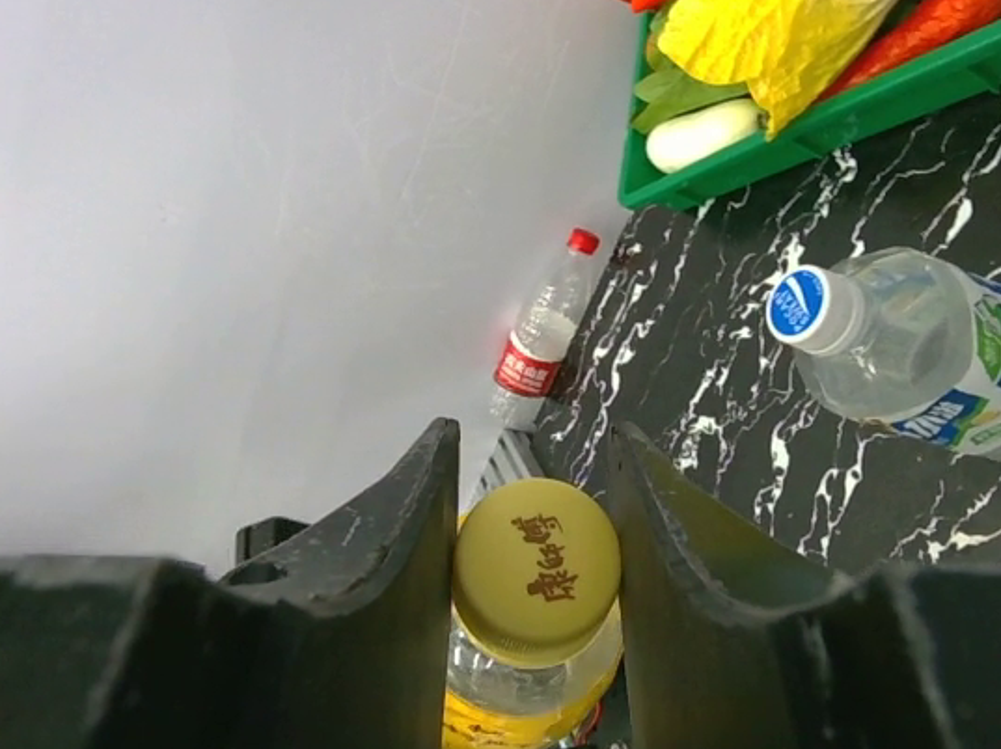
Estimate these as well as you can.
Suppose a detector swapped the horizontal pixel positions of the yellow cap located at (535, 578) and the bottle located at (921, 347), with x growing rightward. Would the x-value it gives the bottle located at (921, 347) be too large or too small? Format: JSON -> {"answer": "too small"}
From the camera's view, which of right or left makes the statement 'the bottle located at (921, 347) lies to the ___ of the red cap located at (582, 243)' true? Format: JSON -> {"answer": "right"}
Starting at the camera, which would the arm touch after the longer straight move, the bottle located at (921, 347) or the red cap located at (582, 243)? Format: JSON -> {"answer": "the red cap"}
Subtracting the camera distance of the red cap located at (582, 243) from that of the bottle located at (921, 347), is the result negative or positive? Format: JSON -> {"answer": "negative"}
